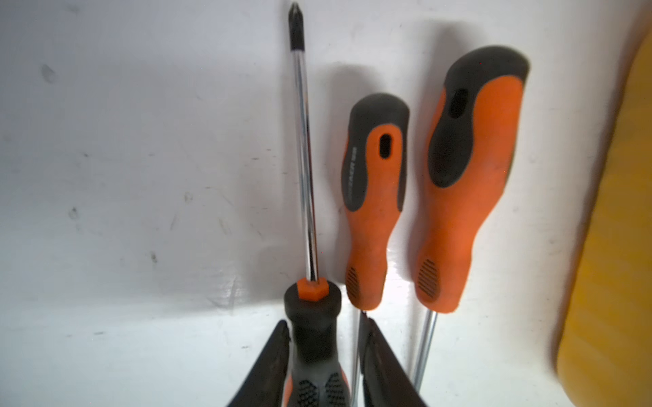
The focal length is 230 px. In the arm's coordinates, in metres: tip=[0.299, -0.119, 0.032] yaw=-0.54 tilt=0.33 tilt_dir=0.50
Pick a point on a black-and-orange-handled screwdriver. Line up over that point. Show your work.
Black-and-orange-handled screwdriver: pixel (313, 338)
Going straight down, the gripper lands at: (324, 328)
Offset right in the picture: about -0.005 m
Offset up in the picture: about 0.001 m
Picture right, in the arm's axes = (cos(yaw), sin(yaw)) = (cos(-0.54), sin(-0.54)) = (0.858, -0.514)
Picture up, in the arm's axes = (-sin(yaw), cos(yaw)) = (0.514, 0.858)
Move = offset right * picture right + offset up * picture up = -0.005 * (0.858, -0.514) + 0.001 * (0.514, 0.858) = (-0.004, 0.003) m
New position = tip + move = (0.299, -0.119) + (-0.004, 0.003) = (0.295, -0.116) m
Length of the move = sqrt((-0.004)^2 + 0.003^2) = 0.005 m
Lined up before moving (within 0.02 m)? 0.005 < 0.02, so yes
